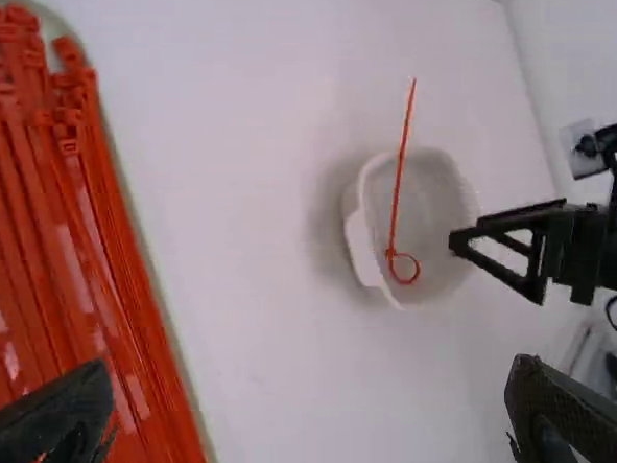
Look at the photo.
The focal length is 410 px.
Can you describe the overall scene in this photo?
A pale surface holds a small container with a thin item that has a loop at one end resting in it. Along the left side are several long, slatted pieces lying next to each other. A dark mechanical gripper reaches in from the right, and dark shapes show at the bottom corners.
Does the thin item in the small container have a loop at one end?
Yes, it does.
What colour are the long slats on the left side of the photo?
Red-orange
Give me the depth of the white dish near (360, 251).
31.6 cm.
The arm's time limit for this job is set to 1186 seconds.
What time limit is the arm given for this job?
The time limit is 1186 seconds.
